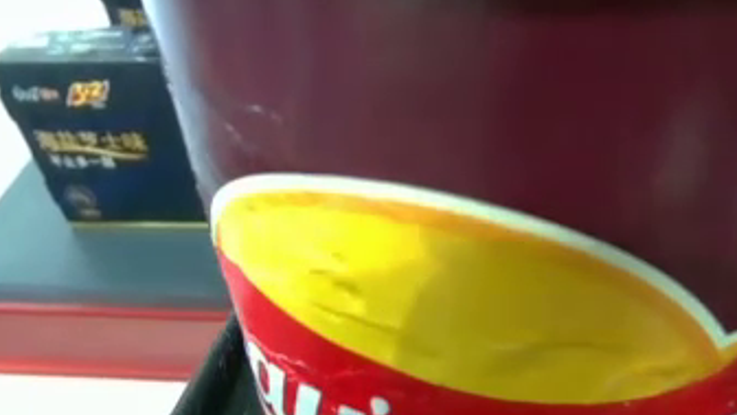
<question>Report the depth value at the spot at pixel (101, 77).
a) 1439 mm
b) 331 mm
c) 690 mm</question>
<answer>b) 331 mm</answer>
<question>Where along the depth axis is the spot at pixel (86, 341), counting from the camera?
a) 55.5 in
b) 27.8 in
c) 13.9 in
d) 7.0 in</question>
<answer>c) 13.9 in</answer>
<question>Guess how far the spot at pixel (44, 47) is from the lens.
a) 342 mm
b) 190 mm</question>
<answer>a) 342 mm</answer>
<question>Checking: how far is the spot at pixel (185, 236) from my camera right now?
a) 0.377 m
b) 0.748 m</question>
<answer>a) 0.377 m</answer>
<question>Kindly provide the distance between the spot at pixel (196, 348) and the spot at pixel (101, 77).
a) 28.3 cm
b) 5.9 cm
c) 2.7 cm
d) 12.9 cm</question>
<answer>d) 12.9 cm</answer>
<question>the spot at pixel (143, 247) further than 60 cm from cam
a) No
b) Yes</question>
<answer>a) No</answer>
